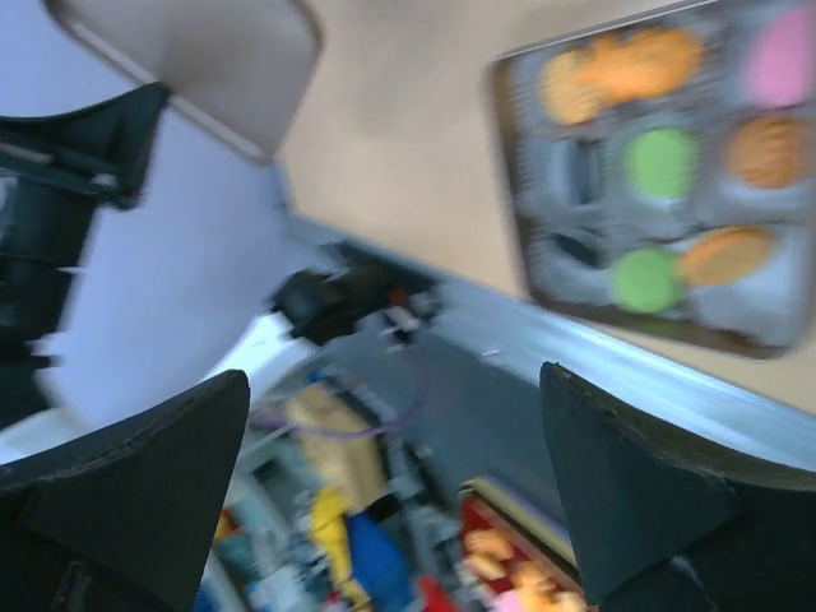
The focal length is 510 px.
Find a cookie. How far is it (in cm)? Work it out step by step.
Pixel: (769, 147)
Edge pixels: (766, 116), (766, 188)
Apparent span = 188 - 116 = 72 px
Actual span ≈ 3.7 cm
Distance = focal length · actual span / apparent span = 510 · 3.7 / 72 = 26.2 cm
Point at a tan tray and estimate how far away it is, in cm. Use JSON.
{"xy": [236, 60], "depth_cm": 35.3}
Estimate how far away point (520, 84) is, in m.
0.355
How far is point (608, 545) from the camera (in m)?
0.096
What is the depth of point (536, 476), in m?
0.590
